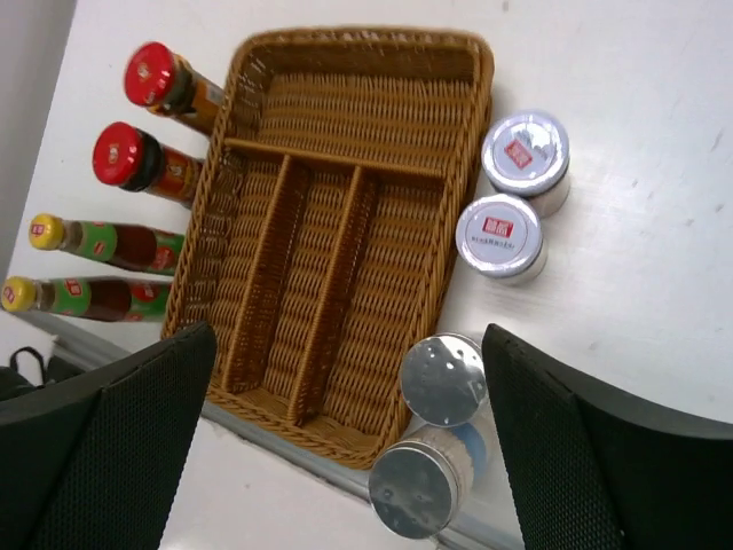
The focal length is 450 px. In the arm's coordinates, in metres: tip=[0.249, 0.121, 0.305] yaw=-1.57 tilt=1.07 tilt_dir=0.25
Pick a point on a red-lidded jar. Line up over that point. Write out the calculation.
Red-lidded jar: at (131, 160)
Going straight down, the gripper lands at: (452, 336)
Error right in the picture ≈ -0.320 m
Error up in the picture ≈ 0.173 m
Picture right, in the arm's axes = (cos(yaw), sin(yaw)) = (cos(-1.57), sin(-1.57)) = (0.001, -1.000)
Picture up, in the arm's axes = (-sin(yaw), cos(yaw)) = (1.000, 0.001)
Move = error right · picture right + error up · picture up = -0.320 · (0.001, -1.000) + 0.173 · (1.000, 0.001) = (0.173, 0.320) m
Target = tip + move = (0.249, 0.121) + (0.173, 0.320) = (0.422, 0.441) m
Length of the move = √(0.173² + 0.320²) = 0.364 m
Already lined up (within 0.02 m)? 0.364 ≥ 0.02, so no
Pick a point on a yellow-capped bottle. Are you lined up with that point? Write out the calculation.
Yellow-capped bottle: at (120, 245)
Going straight down, the gripper lands at: (452, 336)
Error right in the picture ≈ -0.345 m
Error up in the picture ≈ 0.092 m
Picture right, in the arm's axes = (cos(yaw), sin(yaw)) = (cos(-1.57), sin(-1.57)) = (0.001, -1.000)
Picture up, in the arm's axes = (-sin(yaw), cos(yaw)) = (1.000, 0.001)
Move = error right · picture right + error up · picture up = -0.345 · (0.001, -1.000) + 0.092 · (1.000, 0.001) = (0.092, 0.345) m
Target = tip + move = (0.249, 0.121) + (0.092, 0.345) = (0.341, 0.466) m
Length of the move = √(0.092² + 0.345²) = 0.357 m
Lined up (within 0.02 m)? 0.357 ≥ 0.02, so no
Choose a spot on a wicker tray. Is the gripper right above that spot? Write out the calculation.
Wicker tray: at (337, 182)
Going straight down, the gripper lands at: (452, 336)
Error right in the picture ≈ -0.156 m
Error up in the picture ≈ 0.168 m
Picture right, in the arm's axes = (cos(yaw), sin(yaw)) = (cos(-1.57), sin(-1.57)) = (0.001, -1.000)
Picture up, in the arm's axes = (-sin(yaw), cos(yaw)) = (1.000, 0.001)
Move = error right · picture right + error up · picture up = -0.156 · (0.001, -1.000) + 0.168 · (1.000, 0.001) = (0.168, 0.156) m
Target = tip + move = (0.249, 0.121) + (0.168, 0.156) = (0.417, 0.277) m
Length of the move = √(0.168² + 0.156²) = 0.229 m
Lined up (within 0.02 m)? 0.229 ≥ 0.02, so no
